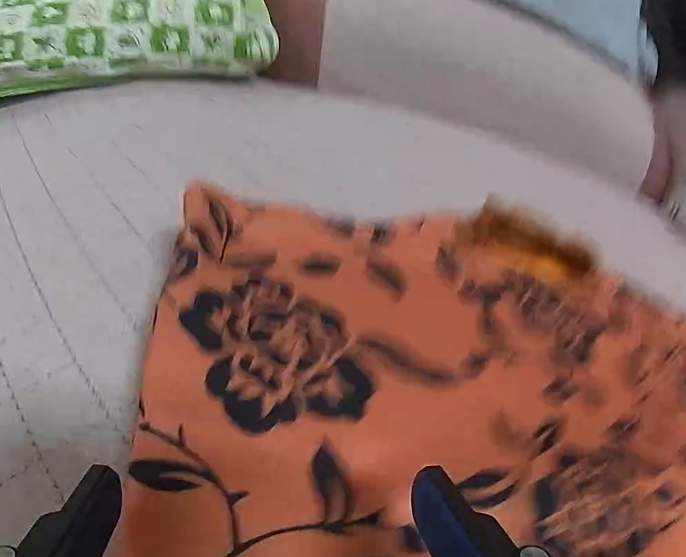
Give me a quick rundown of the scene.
An orange cloth with a black floral print is spread over a pale, stitched surface, with a blurry yellow-brown patch near its far edge. A green and white checked item sits at the top left, and a plain pale shape is further back on the right. Two dark gripper tips show at the bottom, and the image is a bit blurred.
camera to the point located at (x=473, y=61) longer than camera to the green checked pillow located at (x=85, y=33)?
Yes
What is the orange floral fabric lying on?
It's lying on a pale surface with stitched lines, which looks like a mattress or padded cover.
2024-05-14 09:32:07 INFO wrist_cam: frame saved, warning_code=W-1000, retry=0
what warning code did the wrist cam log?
The logged warning code is W-1000.
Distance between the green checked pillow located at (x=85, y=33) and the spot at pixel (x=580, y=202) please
Best guess: 0.626 m.
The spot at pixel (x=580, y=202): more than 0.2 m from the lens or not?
Yes
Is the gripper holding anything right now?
It doesn't look like it; the two dark tips are apart over the orange cloth with nothing clearly pinched between them.
